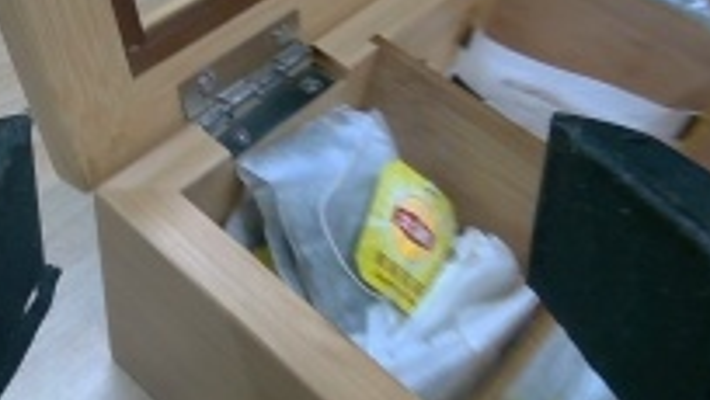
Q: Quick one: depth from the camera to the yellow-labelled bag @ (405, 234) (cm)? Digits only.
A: 17.8
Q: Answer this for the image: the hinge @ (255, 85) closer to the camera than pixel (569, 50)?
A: yes
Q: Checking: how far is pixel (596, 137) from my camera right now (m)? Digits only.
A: 0.101
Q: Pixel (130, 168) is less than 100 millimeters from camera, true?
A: no
